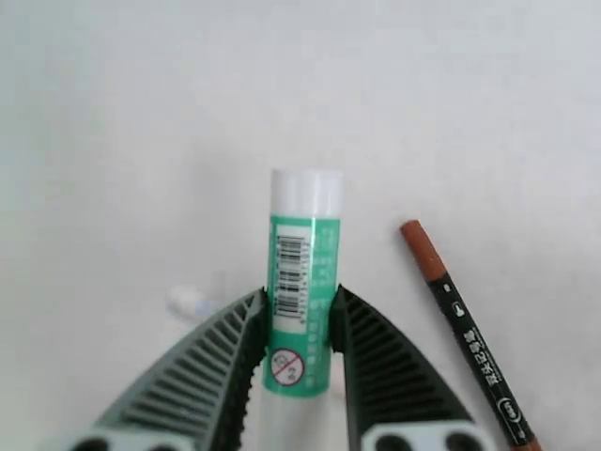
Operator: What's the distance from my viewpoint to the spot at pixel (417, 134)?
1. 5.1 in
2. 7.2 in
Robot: 2
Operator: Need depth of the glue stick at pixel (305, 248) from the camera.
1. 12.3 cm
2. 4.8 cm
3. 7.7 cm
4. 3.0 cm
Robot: 1
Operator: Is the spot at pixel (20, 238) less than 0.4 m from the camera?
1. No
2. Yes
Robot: 2
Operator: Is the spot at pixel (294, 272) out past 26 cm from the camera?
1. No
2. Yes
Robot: 1
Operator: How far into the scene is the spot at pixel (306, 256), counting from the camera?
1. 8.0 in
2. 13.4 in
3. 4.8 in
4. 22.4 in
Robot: 3
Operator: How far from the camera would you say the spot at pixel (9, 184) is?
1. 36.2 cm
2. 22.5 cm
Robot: 2
